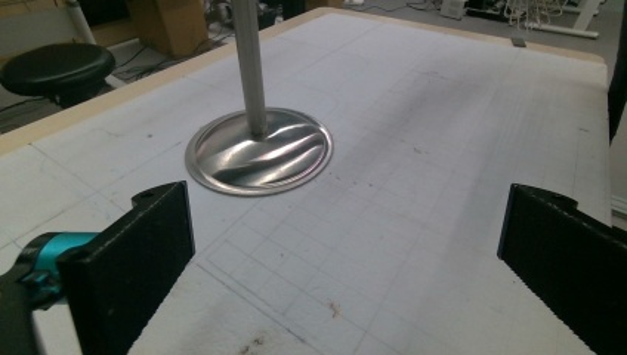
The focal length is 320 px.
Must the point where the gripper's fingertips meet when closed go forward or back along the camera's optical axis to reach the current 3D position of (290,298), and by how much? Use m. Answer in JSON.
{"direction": "forward", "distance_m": 0.095}

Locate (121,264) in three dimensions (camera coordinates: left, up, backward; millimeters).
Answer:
(38, -17, -63)

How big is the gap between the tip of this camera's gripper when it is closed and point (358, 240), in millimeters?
138

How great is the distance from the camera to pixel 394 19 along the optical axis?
0.657 metres

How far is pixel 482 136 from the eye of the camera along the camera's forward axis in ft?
1.134

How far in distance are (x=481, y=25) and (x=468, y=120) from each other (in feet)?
9.298

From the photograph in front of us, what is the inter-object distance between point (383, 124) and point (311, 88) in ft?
0.403

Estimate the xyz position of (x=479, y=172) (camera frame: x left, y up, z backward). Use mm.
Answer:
(-157, 5, -302)

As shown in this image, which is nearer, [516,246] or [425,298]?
[516,246]

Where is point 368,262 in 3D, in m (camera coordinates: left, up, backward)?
(-0.039, -0.061, -0.229)

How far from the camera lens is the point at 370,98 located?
0.409 meters

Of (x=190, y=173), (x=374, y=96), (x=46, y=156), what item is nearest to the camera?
(x=190, y=173)

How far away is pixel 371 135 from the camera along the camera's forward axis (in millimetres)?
347

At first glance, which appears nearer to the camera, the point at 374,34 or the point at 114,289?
the point at 114,289

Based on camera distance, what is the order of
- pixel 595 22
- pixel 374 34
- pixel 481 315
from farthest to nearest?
pixel 595 22 > pixel 374 34 > pixel 481 315

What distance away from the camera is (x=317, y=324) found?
196 millimetres

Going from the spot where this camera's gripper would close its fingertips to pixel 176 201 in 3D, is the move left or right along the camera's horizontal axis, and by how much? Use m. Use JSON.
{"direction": "left", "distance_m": 0.046}

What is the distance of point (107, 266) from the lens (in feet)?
0.194

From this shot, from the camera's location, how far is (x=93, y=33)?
2.115 m

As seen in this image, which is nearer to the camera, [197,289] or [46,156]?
[197,289]

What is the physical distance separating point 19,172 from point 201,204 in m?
0.189

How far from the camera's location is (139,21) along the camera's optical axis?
6.908 feet

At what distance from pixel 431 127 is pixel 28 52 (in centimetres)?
134.2

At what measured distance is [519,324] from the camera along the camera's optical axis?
0.196 m

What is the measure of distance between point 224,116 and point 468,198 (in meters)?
0.269

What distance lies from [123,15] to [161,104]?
93.93 inches

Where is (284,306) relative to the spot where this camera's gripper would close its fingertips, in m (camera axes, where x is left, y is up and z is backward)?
(0.028, -0.075, -0.091)
